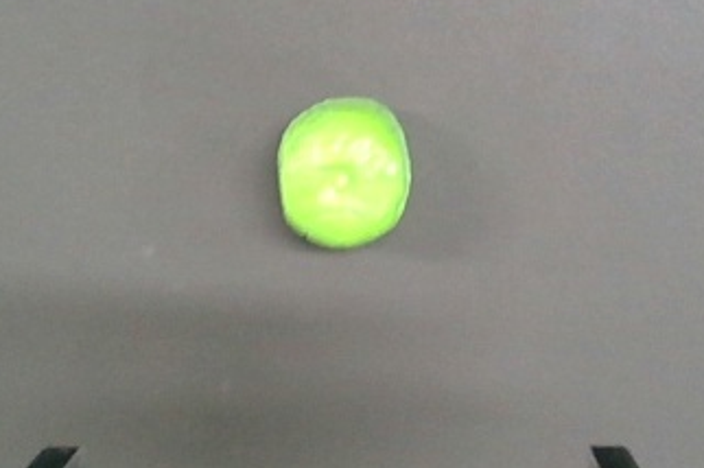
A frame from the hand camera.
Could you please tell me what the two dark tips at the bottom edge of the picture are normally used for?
Gripping and picking up objects

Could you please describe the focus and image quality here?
The image is rather soft and slightly blurry, with little fine detail.

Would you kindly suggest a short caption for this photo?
Bright green object on a grey surface

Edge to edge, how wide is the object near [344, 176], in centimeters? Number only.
6.2

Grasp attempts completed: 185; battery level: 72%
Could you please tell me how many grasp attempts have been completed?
185 grasp attempts

